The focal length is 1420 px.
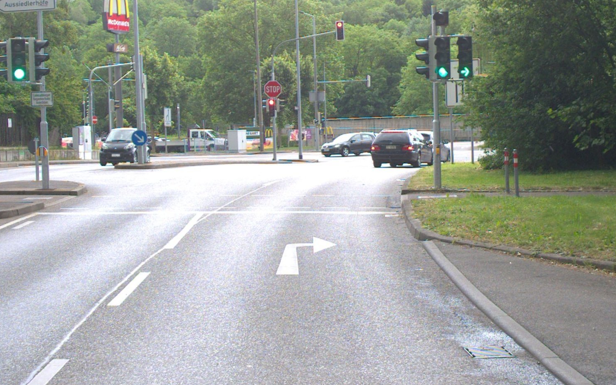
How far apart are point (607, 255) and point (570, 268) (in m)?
0.48

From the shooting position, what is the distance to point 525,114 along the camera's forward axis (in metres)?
38.3

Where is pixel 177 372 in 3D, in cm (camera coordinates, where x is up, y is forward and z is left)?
(-121, 961, 89)

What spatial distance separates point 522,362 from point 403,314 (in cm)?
263

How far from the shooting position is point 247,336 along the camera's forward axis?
11.3 meters

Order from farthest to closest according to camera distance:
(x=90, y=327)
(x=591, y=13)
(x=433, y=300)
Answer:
(x=591, y=13), (x=433, y=300), (x=90, y=327)

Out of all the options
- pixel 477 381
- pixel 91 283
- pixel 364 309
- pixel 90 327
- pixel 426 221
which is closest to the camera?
pixel 477 381

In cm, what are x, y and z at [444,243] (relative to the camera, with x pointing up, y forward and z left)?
(-66, 1850, -178)

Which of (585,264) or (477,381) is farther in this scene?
(585,264)

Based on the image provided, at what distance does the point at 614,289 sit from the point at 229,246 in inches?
265

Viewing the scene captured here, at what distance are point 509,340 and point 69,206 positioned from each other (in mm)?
17987

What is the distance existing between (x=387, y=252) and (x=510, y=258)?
2105mm

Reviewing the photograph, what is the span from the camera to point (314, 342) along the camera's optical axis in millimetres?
10825

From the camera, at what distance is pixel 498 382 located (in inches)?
365

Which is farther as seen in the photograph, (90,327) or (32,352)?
(90,327)

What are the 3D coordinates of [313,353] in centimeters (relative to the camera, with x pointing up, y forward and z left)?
(-119, 1054, -5)

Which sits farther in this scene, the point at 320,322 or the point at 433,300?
the point at 433,300

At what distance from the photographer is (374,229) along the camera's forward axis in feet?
72.2

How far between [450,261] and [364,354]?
20.1 ft

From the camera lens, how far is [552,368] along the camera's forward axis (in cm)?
974

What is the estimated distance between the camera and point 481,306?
12958 mm

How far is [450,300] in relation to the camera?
13.4m

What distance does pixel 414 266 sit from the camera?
16.3 meters
